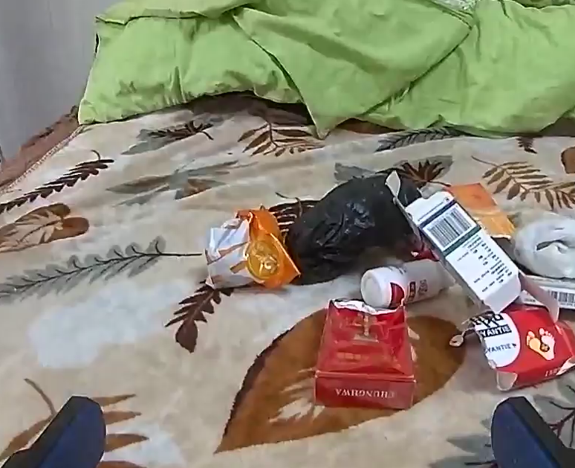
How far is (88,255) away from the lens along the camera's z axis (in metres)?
0.406

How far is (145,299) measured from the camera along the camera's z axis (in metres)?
0.345

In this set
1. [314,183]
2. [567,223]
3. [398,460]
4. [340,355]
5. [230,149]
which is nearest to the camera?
[398,460]

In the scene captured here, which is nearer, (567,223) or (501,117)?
(567,223)

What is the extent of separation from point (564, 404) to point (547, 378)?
0.83 inches

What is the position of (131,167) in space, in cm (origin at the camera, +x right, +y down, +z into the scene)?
(-21.1, -9.1, 59.0)

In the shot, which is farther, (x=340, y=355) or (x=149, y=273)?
(x=149, y=273)

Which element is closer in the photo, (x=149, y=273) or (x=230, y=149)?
(x=149, y=273)

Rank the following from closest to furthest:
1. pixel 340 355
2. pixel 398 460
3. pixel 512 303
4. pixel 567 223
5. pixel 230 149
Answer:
pixel 398 460
pixel 340 355
pixel 512 303
pixel 567 223
pixel 230 149

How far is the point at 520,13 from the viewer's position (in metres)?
0.714

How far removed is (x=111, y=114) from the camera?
0.753 meters

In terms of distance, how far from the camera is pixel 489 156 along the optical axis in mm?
599

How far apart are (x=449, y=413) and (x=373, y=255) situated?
0.587ft

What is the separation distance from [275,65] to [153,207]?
299 millimetres

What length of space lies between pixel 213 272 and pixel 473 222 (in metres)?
0.190

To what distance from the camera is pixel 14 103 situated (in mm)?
1041

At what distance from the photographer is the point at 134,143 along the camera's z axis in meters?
0.672

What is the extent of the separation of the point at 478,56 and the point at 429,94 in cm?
11.9

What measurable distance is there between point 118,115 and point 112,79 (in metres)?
0.072

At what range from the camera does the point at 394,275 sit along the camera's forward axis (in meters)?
0.318

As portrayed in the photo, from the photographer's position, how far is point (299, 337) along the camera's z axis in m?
0.303

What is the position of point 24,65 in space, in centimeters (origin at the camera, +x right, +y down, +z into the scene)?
(-68.1, -44.8, 99.3)

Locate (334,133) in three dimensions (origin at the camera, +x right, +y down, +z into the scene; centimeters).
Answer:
(6.9, -14.8, 66.2)
